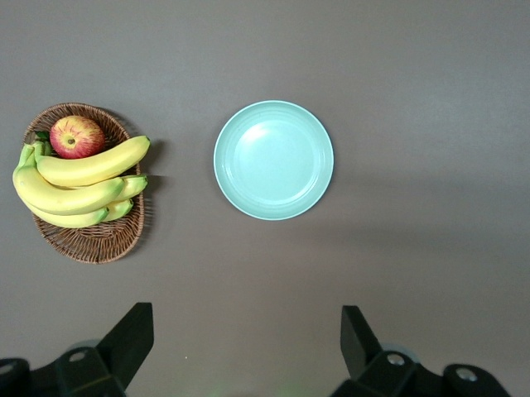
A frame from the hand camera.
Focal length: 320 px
<question>the plate at pixel (273, 153) how wide
A. 69.3 centimetres B. 19.8 centimetres C. 129.8 centimetres D. 37.0 centimetres</question>
<answer>B. 19.8 centimetres</answer>
